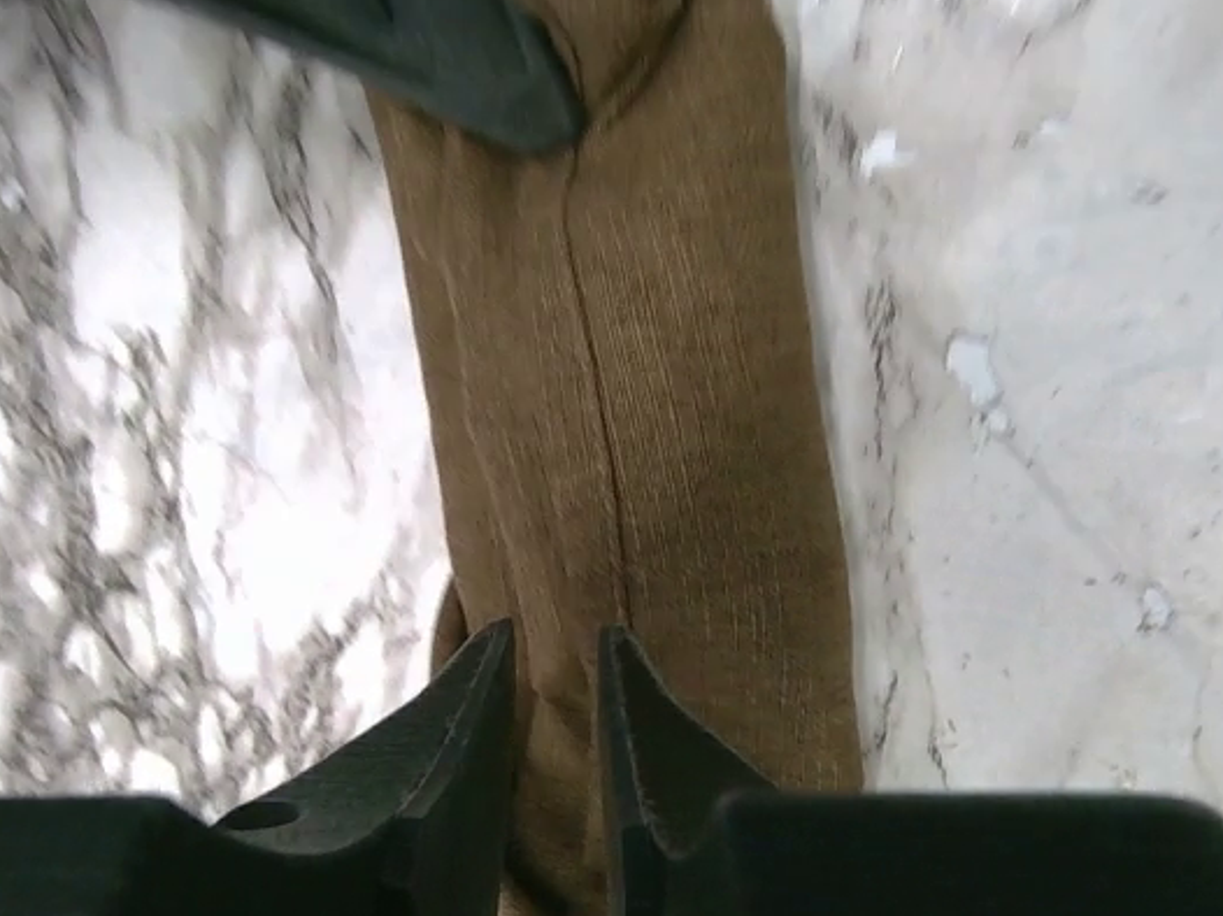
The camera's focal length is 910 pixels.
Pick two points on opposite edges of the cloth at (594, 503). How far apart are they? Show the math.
Physical size ~ 8.2 cm
Endpoints: (448, 521), (831, 476)
Size in pixels = sqrt((831 - 448)**2 + (521 - 476)**2) = 386 px
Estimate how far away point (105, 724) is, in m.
0.281
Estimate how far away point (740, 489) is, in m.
0.170
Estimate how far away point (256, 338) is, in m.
0.223
